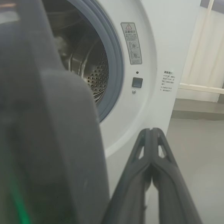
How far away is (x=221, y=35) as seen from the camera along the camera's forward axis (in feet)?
4.172

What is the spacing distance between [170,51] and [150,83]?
0.081 m

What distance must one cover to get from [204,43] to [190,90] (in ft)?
1.382

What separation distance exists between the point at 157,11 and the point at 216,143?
1010mm

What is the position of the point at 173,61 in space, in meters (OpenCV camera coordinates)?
(0.128, -0.107, 0.380)

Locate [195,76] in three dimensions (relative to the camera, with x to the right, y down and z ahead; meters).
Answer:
(0.662, -0.287, 1.408)

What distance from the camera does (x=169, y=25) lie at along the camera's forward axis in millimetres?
349

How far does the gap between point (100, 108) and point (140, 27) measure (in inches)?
7.41

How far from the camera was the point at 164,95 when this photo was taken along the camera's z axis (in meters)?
0.411

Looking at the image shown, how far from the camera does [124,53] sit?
38.4cm

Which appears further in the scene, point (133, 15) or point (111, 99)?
point (111, 99)

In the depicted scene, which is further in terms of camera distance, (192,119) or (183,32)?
(192,119)

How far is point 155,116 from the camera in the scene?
1.416 ft

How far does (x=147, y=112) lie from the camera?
1.399ft

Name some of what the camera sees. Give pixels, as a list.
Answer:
- door [6, 118]

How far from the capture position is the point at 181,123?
4.273ft

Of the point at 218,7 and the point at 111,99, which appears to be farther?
the point at 218,7

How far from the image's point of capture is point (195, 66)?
1.373 metres
